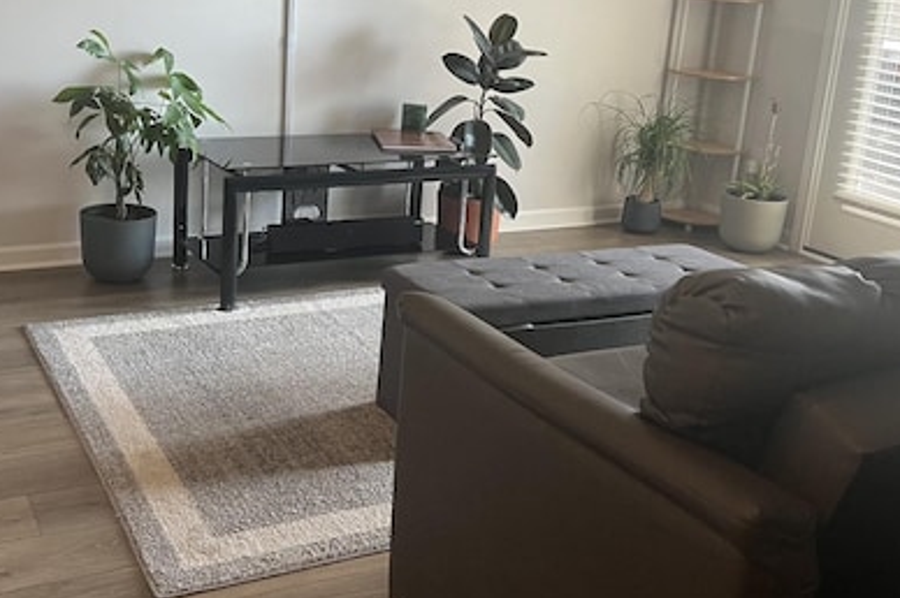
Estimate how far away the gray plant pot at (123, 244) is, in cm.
415.6
